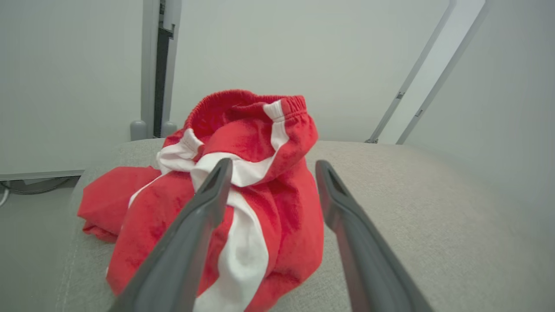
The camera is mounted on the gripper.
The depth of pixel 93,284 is 16.7 cm.
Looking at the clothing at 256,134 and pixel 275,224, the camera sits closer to pixel 275,224.
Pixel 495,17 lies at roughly 64.7 cm from the camera.
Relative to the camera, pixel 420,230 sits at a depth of 30.1 cm.
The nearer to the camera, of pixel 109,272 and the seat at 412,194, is pixel 109,272.
